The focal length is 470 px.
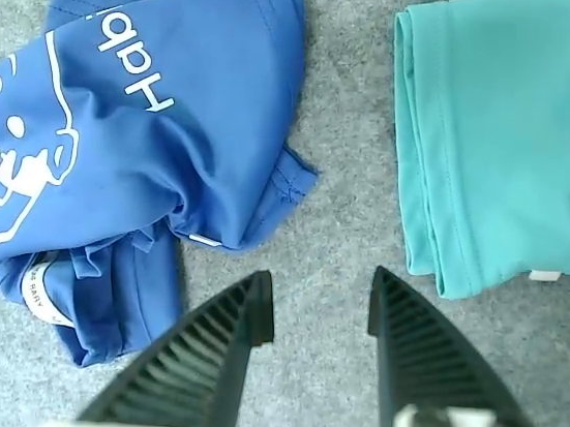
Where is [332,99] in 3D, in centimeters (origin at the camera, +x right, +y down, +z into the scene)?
(2.6, -6.1, 24.9)

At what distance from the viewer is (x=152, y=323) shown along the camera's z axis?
0.888 feet

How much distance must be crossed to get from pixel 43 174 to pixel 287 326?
15.1 centimetres

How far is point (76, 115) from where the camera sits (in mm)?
224

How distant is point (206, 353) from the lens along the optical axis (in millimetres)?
100

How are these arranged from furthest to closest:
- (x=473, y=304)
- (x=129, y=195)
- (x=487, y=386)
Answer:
(x=473, y=304) → (x=129, y=195) → (x=487, y=386)

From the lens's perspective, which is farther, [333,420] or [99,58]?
[333,420]

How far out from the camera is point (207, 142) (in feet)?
0.76

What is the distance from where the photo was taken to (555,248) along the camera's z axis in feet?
0.76

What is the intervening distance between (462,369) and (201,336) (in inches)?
2.16

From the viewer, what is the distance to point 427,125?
23.1cm

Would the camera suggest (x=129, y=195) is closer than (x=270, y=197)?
Yes

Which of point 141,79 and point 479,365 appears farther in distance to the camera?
point 141,79

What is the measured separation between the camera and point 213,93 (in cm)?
23.0

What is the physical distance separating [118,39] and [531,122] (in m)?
0.20

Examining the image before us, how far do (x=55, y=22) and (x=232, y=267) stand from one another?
0.16m

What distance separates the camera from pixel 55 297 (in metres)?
0.24

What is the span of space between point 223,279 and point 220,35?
13.3 centimetres

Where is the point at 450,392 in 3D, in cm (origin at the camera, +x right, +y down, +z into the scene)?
(2.9, 3.2, 8.3)

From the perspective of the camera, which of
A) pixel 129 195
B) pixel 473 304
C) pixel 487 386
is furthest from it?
pixel 473 304

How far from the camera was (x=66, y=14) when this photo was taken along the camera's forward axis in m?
0.23

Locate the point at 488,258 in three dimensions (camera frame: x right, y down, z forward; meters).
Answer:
(0.104, 0.023, 0.236)

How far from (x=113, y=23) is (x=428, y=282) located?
20.7cm
